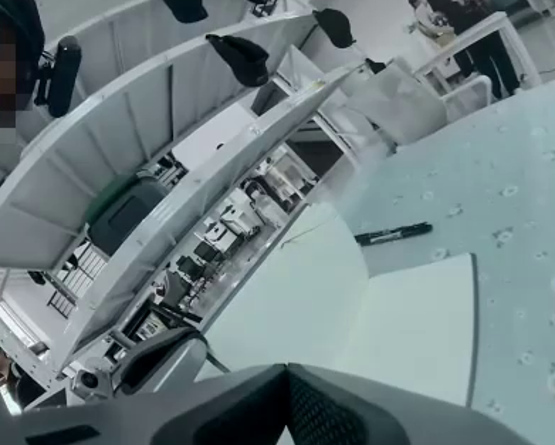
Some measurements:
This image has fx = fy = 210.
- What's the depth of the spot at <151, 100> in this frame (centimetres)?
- 77.0 centimetres
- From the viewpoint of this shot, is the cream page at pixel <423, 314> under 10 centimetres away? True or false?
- False
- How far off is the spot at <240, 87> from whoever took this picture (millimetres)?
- 1352 millimetres
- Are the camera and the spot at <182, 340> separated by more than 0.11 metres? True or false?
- True
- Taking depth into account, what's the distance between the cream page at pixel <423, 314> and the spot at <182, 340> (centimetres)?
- 23.4 centimetres
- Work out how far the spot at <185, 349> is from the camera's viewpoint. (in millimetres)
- 157 millimetres
